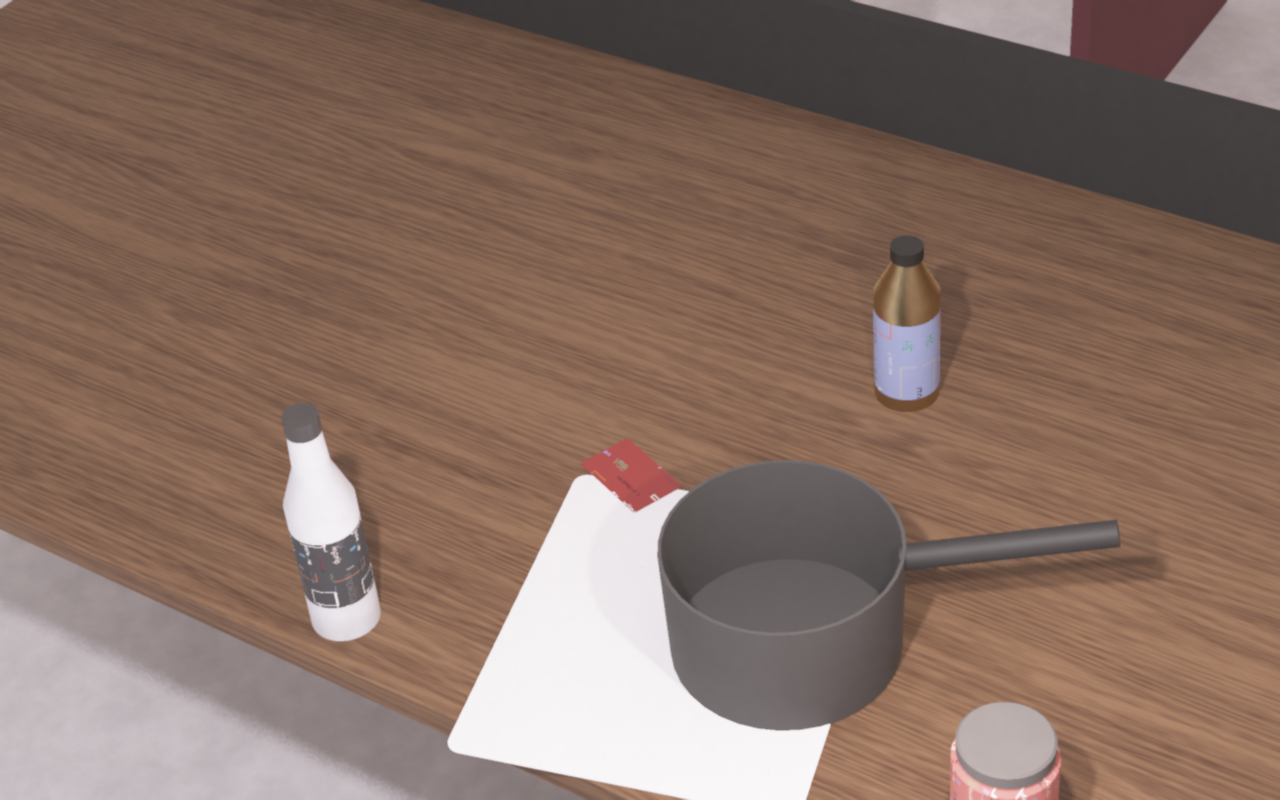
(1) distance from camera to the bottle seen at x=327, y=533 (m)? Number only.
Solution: 1.87
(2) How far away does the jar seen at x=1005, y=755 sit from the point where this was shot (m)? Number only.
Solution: 1.66
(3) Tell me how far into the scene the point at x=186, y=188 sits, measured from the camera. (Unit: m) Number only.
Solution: 2.49
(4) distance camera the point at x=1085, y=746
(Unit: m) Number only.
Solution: 1.81
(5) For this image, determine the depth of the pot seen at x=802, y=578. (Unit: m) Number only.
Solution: 1.96
